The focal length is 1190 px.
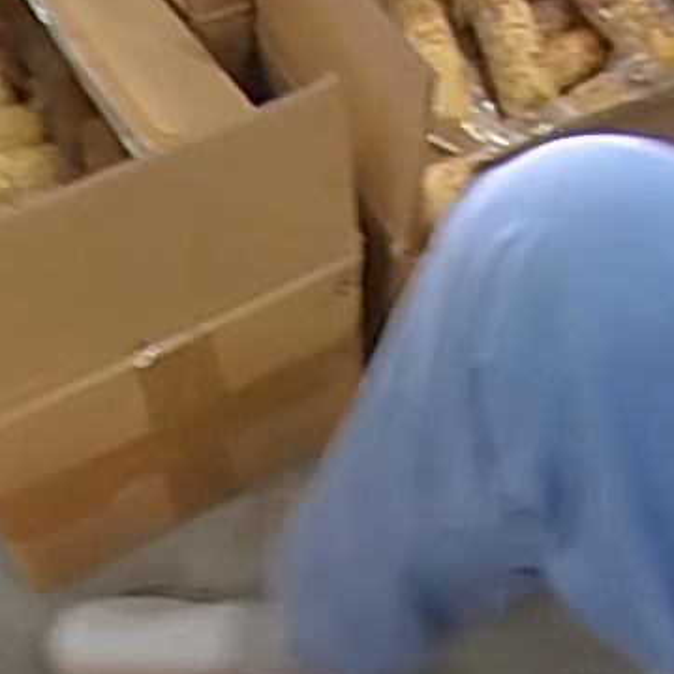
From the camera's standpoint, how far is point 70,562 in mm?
828

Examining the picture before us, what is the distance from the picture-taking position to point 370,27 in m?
0.723

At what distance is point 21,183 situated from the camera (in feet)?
3.027

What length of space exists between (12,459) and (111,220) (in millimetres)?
178

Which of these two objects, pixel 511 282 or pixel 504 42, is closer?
pixel 511 282

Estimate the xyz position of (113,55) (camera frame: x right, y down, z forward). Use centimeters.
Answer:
(-15.5, -19.5, 83.3)

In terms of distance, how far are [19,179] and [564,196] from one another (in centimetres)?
57.6

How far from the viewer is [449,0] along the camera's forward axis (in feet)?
3.241

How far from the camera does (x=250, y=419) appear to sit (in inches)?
33.05

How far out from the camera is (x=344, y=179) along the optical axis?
0.732 meters

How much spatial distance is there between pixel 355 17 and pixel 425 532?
0.338 meters

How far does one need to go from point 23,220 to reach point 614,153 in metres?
0.323

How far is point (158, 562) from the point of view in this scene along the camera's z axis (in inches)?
33.87

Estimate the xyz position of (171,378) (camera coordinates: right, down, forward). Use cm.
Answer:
(-10.5, 2.7, 75.9)

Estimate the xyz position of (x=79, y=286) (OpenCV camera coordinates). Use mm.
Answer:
(-146, -28, 677)

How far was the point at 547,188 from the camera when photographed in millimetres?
464

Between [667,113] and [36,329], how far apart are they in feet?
1.259

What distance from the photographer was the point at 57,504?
2.567 ft

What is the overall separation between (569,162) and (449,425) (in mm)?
119
